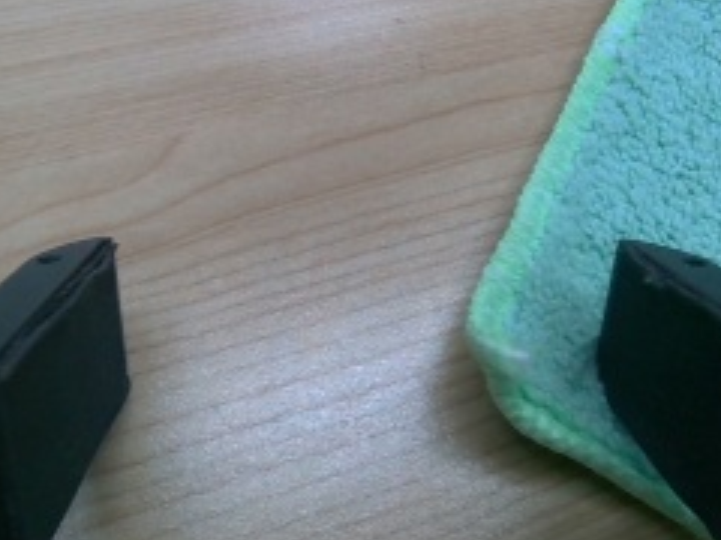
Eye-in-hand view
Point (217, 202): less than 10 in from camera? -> Yes.
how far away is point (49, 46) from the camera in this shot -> 5.2 in.
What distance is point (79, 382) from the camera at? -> 3.0 in.
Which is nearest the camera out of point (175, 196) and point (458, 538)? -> Point (458, 538).
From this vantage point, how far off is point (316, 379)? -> 4.1 in.
